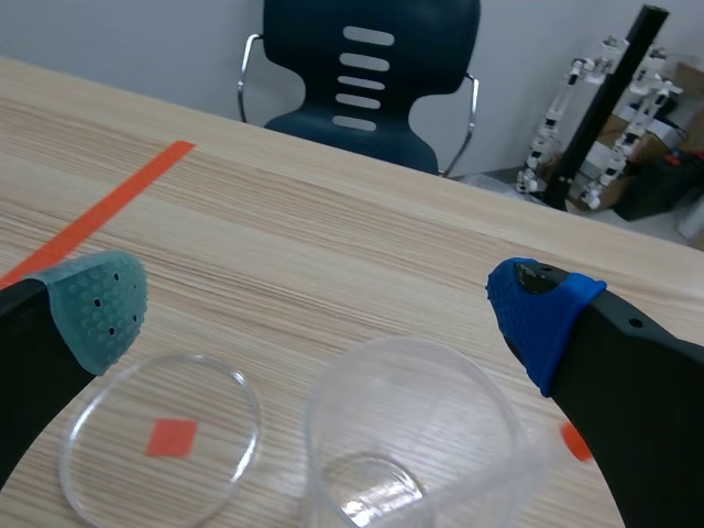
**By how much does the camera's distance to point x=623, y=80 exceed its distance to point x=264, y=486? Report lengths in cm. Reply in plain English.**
Behind point x=264, y=486, at a greater camera distance, sits point x=623, y=80, by 121.3 cm.

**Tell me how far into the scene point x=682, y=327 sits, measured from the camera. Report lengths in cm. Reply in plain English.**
The range from the camera to point x=682, y=327 is 34.4 cm.

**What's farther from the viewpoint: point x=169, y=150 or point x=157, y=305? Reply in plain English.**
For point x=169, y=150 versus point x=157, y=305, the deeper object is point x=169, y=150.

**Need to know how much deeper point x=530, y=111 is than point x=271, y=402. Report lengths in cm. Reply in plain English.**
Taking point x=271, y=402 as the reference, point x=530, y=111 is farther away by 143.0 cm.

